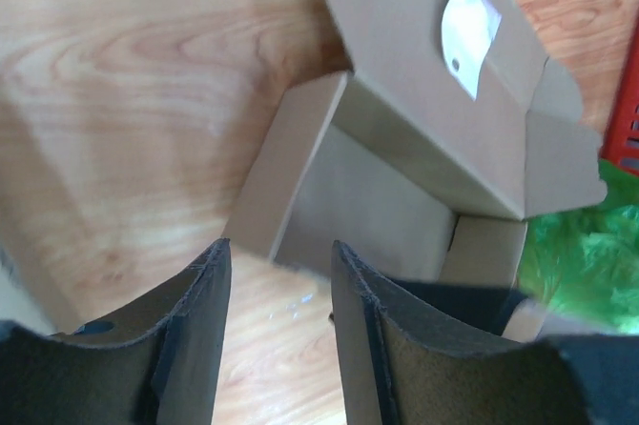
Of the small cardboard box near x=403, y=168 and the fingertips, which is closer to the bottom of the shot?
The fingertips are closer to the bottom edge than the small cardboard box near x=403, y=168.
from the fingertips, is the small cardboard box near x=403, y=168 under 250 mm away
Yep.
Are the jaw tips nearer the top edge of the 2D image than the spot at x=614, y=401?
Yep.
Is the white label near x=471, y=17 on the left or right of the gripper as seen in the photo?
With the gripper as reference, the white label near x=471, y=17 sits to the right.
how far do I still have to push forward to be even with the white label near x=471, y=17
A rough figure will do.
The along-axis distance from the fingertips to the white label near x=471, y=17 works out to 0.16 m.
